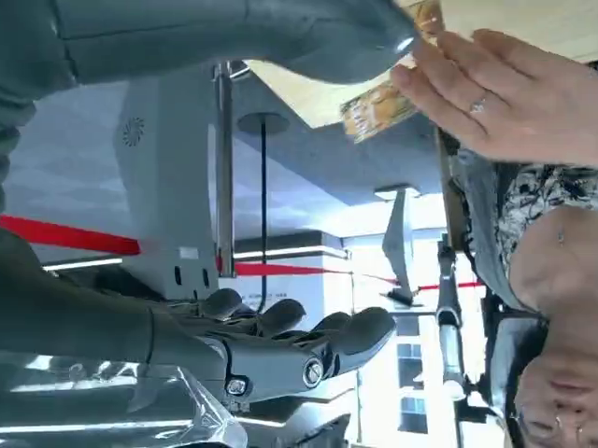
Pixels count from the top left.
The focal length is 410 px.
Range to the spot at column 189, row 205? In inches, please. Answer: 42.9
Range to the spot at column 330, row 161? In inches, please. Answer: 117.6
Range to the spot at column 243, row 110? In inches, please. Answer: 84.5
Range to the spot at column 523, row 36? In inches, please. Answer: 16.0
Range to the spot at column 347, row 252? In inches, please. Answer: 239.0
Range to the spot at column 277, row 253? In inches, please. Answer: 221.5
